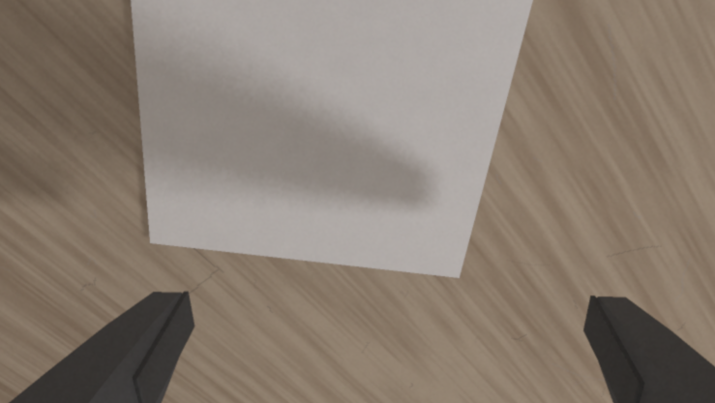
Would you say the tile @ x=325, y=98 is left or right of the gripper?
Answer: left
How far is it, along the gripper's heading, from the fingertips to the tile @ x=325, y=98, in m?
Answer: about 0.035 meters
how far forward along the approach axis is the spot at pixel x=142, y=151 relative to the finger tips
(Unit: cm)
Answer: about 3.8 centimeters
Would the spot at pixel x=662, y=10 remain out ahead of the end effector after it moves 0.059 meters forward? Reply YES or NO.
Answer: NO
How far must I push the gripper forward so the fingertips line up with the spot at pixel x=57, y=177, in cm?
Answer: about 3.8 centimeters
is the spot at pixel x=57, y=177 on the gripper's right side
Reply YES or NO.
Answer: NO
